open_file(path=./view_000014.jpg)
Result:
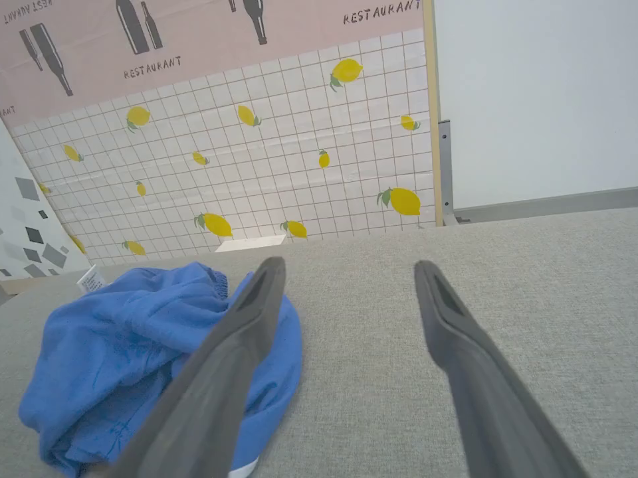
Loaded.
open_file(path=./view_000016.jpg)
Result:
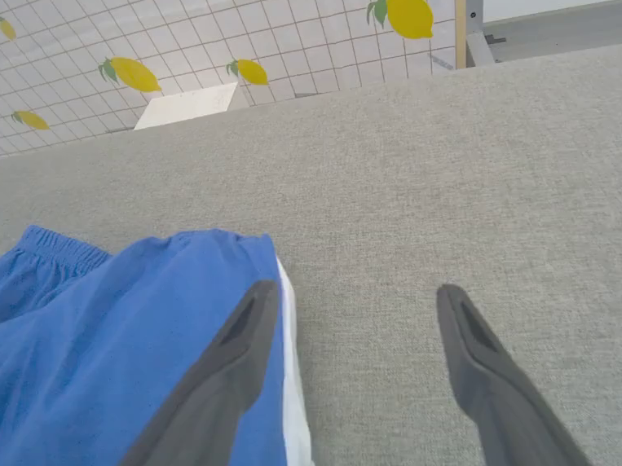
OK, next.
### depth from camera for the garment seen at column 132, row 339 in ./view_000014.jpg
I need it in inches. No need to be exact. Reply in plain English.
9 inches or so.

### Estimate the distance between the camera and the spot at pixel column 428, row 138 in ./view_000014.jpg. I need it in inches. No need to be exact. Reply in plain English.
The camera is 32 inches from the spot at pixel column 428, row 138 in ./view_000014.jpg.

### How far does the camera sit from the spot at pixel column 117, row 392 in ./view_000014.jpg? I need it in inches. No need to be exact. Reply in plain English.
Depth: 9 inches.

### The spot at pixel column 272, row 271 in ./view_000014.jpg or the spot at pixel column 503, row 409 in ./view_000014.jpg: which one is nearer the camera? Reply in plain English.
That's the spot at pixel column 503, row 409 in ./view_000014.jpg.

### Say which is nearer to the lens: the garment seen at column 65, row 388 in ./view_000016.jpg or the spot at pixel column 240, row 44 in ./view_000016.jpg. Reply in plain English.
That would be the garment seen at column 65, row 388 in ./view_000016.jpg.

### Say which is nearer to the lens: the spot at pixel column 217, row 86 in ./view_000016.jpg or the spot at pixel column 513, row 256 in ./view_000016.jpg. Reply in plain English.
Pretty sure it's the spot at pixel column 513, row 256 in ./view_000016.jpg.

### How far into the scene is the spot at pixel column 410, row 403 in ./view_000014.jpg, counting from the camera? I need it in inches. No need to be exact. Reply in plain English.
The camera is 8 inches from the spot at pixel column 410, row 403 in ./view_000014.jpg.

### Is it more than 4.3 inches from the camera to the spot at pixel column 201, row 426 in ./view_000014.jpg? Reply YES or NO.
NO

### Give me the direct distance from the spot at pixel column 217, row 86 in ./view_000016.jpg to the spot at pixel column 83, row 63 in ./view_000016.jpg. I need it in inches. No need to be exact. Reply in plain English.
roughly 11 inches

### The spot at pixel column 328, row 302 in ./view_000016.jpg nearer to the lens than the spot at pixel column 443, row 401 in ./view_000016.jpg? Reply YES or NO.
NO

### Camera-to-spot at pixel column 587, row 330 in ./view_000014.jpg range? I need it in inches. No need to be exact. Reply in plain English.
Its depth is about 9 inches.

